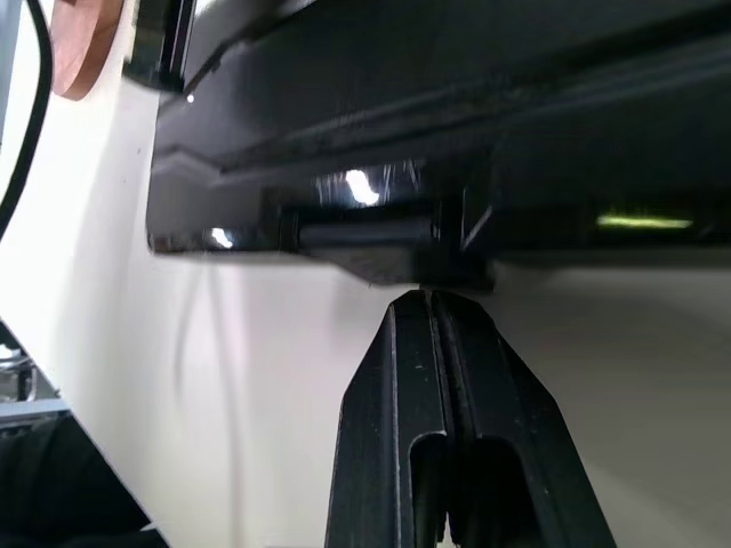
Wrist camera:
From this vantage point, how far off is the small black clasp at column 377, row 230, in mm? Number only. 70
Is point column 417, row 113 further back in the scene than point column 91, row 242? Nope
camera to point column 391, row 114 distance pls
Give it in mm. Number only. 72
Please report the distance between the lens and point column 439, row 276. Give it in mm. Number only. 80
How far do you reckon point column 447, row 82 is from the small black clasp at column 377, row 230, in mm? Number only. 24
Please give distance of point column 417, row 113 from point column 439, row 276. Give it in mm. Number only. 28
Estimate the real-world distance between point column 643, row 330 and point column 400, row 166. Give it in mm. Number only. 49
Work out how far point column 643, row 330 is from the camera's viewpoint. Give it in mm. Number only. 75
